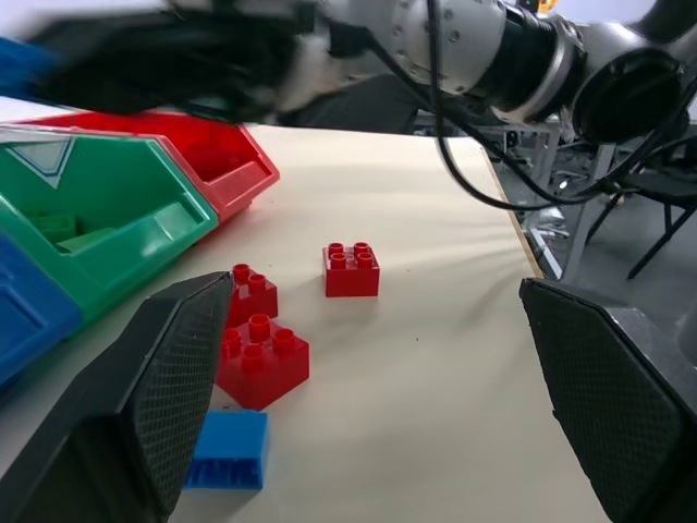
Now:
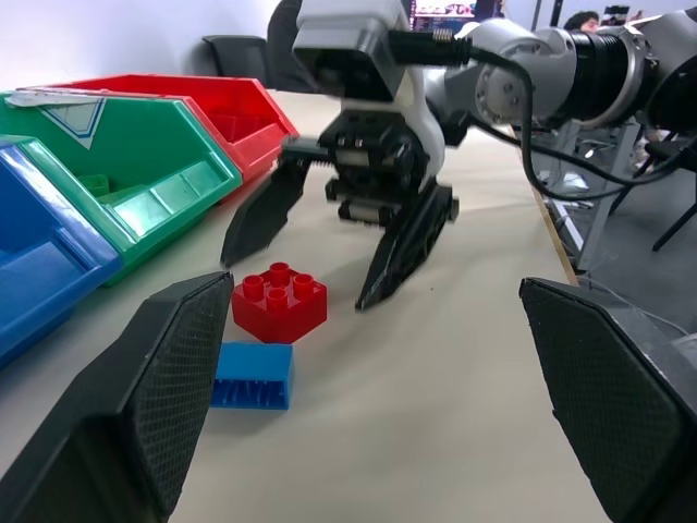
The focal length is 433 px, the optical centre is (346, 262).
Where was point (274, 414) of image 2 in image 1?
[248, 495]
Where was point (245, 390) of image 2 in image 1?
[214, 469]
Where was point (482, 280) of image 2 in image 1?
[472, 327]
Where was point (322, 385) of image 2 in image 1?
[304, 455]
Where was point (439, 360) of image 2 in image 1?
[431, 420]
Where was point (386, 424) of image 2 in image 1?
[375, 502]
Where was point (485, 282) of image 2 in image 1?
[475, 329]
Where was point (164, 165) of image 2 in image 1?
[137, 205]
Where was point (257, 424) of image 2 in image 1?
[229, 507]
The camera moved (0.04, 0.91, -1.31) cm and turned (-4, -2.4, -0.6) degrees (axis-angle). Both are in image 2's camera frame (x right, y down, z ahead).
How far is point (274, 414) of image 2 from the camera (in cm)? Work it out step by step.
In image 1: (248, 495)
Lens distortion: small
With the camera's turn undone = (248, 495) rotated by (4, 2.4, 0.6) degrees = (268, 455)
Shift in y = 455 − 414 = 41 px
Pixels from centre = 455 − 262 = 193 px
Depth = (focal length × move down − pixels from centre × move ahead) ÷ shift = (433 × 0.91 − 193 × (-1.31)) ÷ 41 = (394.03 − (-252.83)) ÷ 41 = 646.86 ÷ 41 = 15.8 cm
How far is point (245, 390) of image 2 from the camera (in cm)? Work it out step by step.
In image 1: (214, 469)
Lens distortion: small
With the camera's turn undone = (214, 469) rotated by (4, 2.4, 0.6) degrees = (235, 430)
Shift in y = 430 − 390 = 40 px
Pixels from centre = 430 − 262 = 168 px
Depth = (focal length × move down − pixels from centre × move ahead) ÷ shift = (433 × 0.91 − 168 × (-1.31)) ÷ 40 = (394.03 − (-220.08)) ÷ 40 = 614.11 ÷ 40 = 15.4 cm
